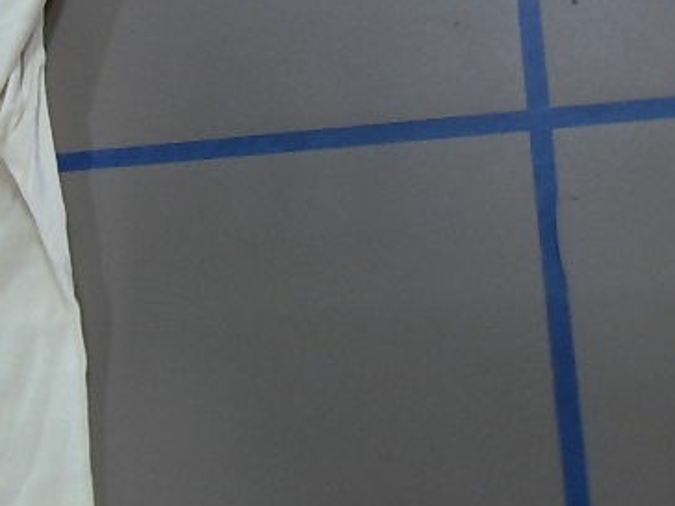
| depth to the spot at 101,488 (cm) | 37.1 |
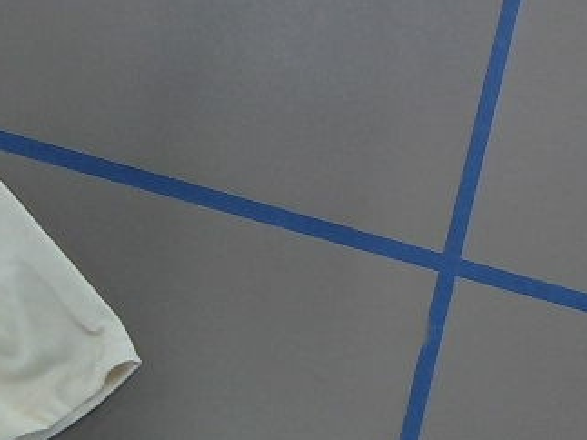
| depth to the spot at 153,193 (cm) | 44.6 |
